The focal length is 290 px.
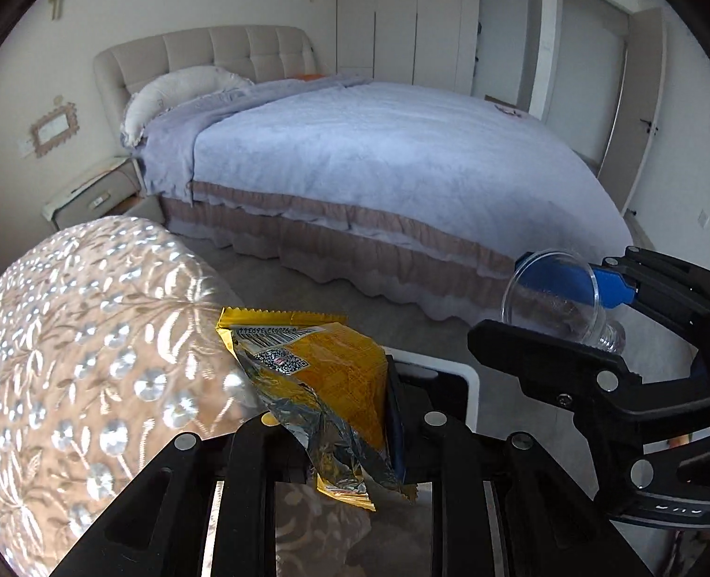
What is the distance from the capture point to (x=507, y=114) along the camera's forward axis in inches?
45.72

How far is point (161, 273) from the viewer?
0.199 metres

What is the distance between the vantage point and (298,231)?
0.818 m

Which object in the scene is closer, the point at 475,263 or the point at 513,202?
the point at 513,202

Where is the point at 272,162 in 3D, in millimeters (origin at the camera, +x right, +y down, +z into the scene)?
(-220, -338, 698)

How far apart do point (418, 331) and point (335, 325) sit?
0.726 m

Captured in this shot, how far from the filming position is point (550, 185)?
486mm

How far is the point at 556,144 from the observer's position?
2.777ft

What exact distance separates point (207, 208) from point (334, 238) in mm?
523

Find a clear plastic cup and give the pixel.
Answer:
[550,297]

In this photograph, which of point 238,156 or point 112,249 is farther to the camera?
point 238,156

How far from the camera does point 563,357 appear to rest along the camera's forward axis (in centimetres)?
6.2

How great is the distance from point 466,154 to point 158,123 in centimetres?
114.8

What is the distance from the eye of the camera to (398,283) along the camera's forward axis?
787mm

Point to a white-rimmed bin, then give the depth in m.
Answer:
[471, 386], 0.384 m

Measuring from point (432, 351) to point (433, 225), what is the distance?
1.116 feet

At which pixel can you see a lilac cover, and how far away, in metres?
[396,170], 0.578 metres

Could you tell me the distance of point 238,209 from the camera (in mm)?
862

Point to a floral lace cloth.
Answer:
(69, 357)

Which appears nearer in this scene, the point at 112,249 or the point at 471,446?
the point at 471,446

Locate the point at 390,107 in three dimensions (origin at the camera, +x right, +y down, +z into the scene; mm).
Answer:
(127, -654, 889)
